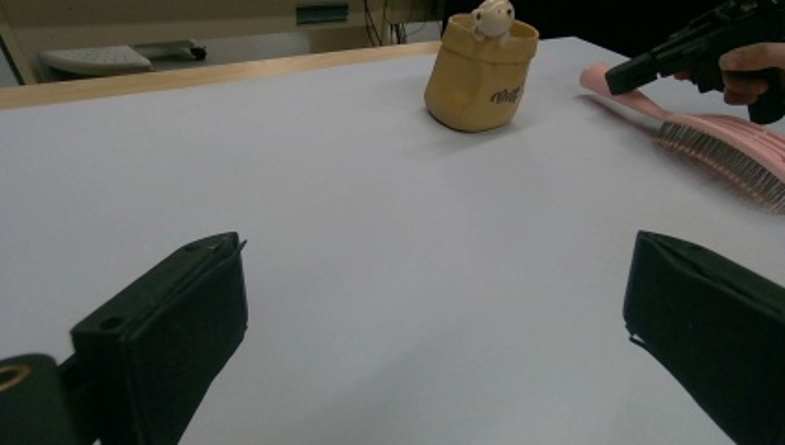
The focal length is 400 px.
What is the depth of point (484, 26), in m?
0.283
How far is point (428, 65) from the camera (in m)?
0.464
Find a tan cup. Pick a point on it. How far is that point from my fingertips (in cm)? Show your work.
Where the fingertips would meet: at (427, 249), depth ≈ 11.4 cm
Tan cup: at (480, 69), depth ≈ 30.7 cm
Ahead = object depth − fingertip depth = 30.7 − 11.4 = 19.3 cm
Right of the fingertips ≈ 5.7 cm
Down from the fingertips ≈ -12.5 cm
Total distance = √(ahead² + right² + down²) = √(19.3² + 5.7² + (-12.5)²) = 23.7 cm
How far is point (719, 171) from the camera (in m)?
0.346
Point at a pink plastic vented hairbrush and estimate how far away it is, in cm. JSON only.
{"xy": [726, 141], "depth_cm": 31.5}
